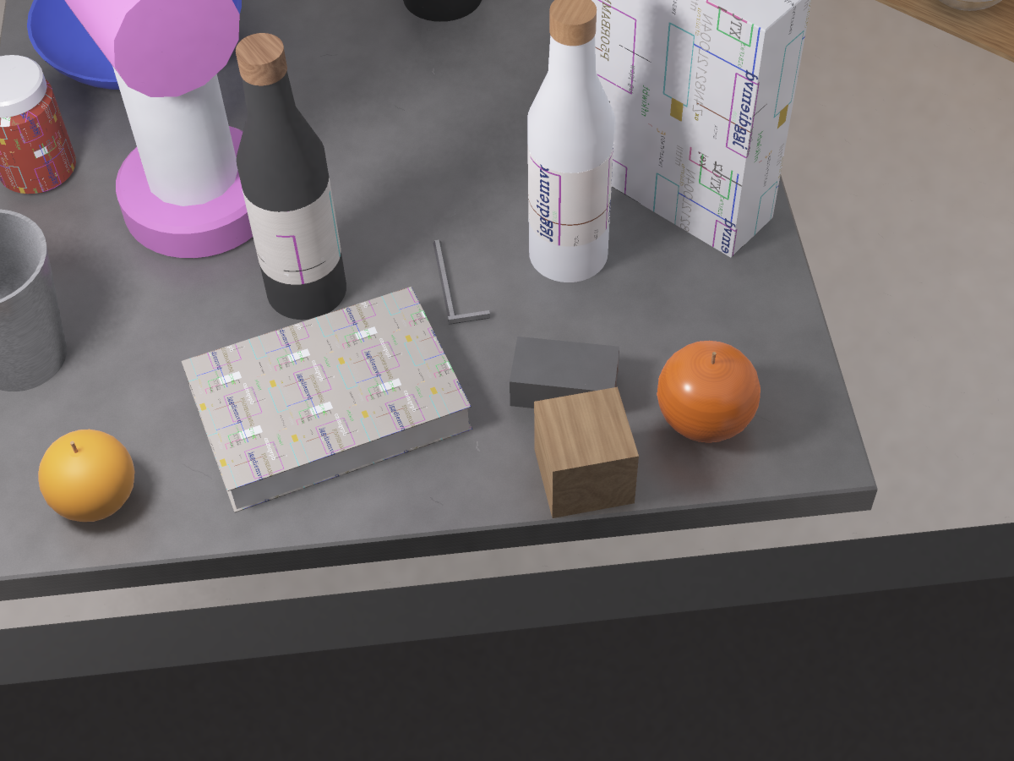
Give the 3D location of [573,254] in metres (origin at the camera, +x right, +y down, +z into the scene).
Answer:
(0.049, -0.092, 1.089)

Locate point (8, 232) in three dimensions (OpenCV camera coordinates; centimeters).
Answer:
(-34.7, -10.3, 103.3)

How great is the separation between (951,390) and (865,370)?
0.118 meters

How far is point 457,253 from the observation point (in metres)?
1.133

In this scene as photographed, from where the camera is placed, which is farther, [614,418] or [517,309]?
[517,309]

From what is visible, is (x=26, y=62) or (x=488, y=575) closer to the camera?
(x=26, y=62)

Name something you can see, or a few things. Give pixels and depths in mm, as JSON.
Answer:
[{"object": "book", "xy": [325, 397], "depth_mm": 1019}, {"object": "cube", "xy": [586, 452], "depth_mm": 952}]

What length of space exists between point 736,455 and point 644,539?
2.941ft

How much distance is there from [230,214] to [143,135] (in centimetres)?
8.7

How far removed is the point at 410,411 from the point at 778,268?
309 mm

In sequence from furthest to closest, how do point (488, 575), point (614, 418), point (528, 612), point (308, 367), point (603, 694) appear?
1. point (488, 575)
2. point (308, 367)
3. point (614, 418)
4. point (603, 694)
5. point (528, 612)

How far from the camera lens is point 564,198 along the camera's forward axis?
41.01 inches

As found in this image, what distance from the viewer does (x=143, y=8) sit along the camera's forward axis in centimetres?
95.2

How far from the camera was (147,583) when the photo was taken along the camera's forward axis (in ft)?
3.261

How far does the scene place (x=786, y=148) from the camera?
7.609 feet

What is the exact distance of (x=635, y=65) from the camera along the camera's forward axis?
1059mm

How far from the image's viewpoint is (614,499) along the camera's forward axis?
98.6 cm

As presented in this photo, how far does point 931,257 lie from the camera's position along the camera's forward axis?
7.145 ft
